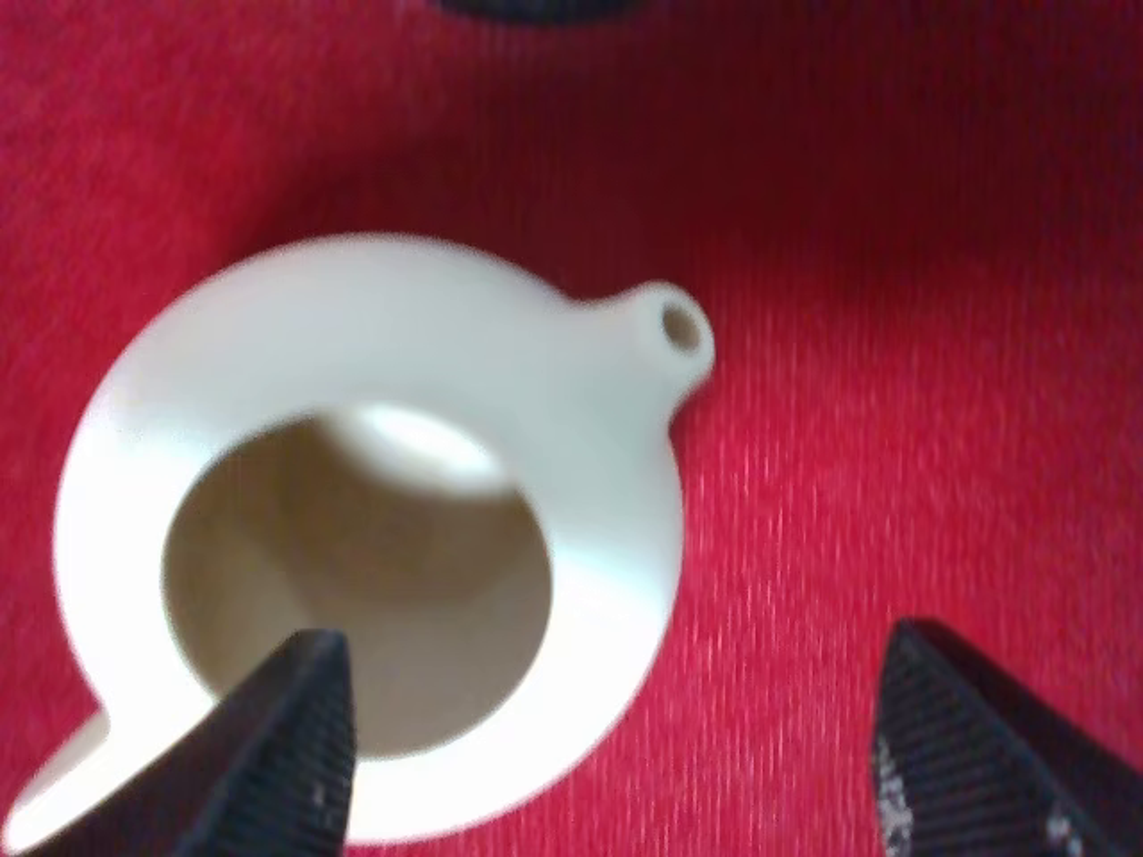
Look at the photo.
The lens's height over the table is 19.1 centimetres.
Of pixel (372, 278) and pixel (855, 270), pixel (372, 278) is higher.
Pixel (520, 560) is 1.8 centimetres above the table.
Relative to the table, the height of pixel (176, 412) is 5.7 centimetres.
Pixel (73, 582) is 5.6 centimetres above the table.
